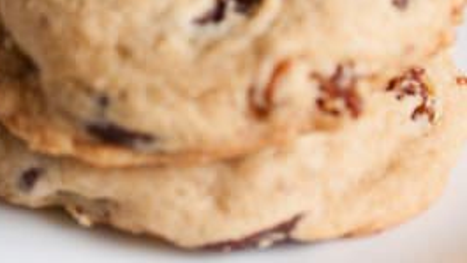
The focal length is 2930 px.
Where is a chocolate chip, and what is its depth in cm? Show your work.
Location: (259, 237)
Opposite edges: (198, 247), (296, 225)
Apparent span = sqrt((296 - 198)**2 + (247 - 225)**2) = 100 px
Actual span ~ 1.2 cm
Distance = focal length * actual span / apparent span = 2930 * 1.2 / 100 = 35.2 cm
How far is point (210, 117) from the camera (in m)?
0.332
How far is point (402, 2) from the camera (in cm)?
34.0
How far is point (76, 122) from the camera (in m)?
0.337
